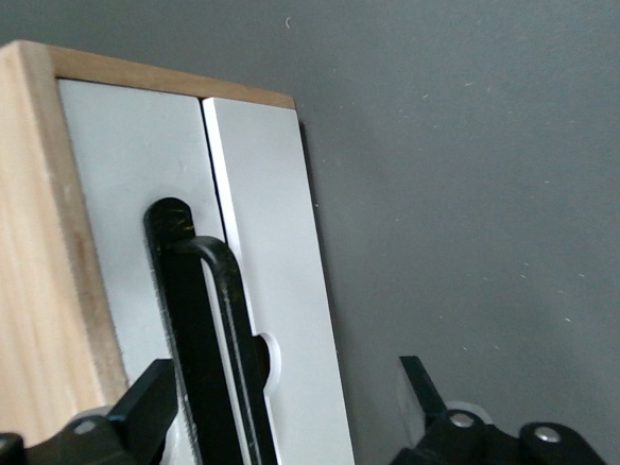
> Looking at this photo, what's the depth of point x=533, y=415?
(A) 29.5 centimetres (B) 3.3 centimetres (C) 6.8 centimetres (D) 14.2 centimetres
(A) 29.5 centimetres
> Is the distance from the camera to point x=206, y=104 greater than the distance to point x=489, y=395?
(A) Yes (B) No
(B) No
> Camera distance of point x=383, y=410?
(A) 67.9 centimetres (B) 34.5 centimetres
(B) 34.5 centimetres
